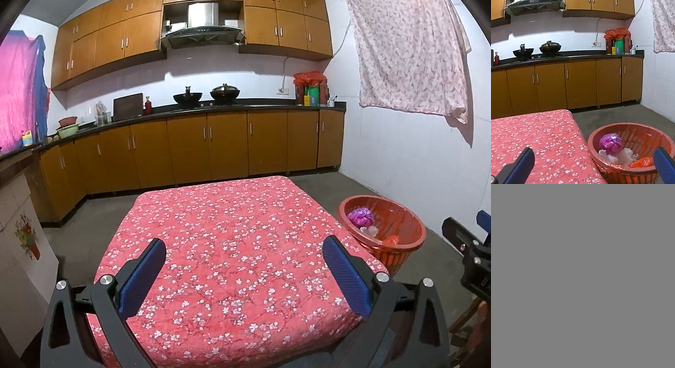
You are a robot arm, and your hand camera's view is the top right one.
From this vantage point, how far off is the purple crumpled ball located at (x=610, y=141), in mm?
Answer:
442 mm
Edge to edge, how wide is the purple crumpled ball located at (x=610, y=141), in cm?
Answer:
7.7 cm
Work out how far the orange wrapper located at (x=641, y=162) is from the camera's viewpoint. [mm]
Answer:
421 mm
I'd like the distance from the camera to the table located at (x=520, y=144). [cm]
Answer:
42.4 cm
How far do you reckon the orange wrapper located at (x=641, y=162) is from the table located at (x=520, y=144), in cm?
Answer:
39.9 cm
